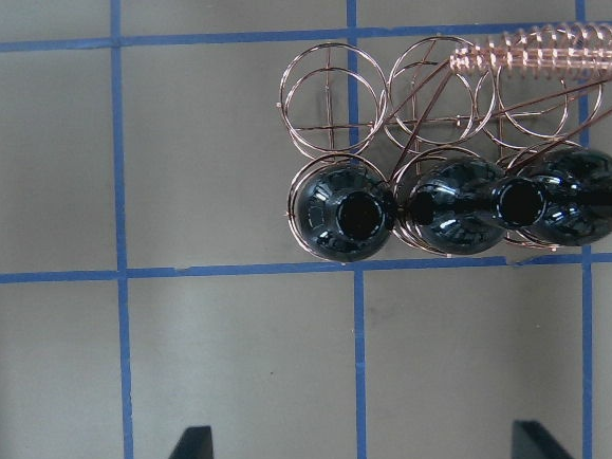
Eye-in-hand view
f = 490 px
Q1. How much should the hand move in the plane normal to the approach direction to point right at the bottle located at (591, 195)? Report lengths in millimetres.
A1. You'd move 155 millimetres right and 82 millimetres up.

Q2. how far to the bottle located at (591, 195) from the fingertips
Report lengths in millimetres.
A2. Distance is 232 millimetres.

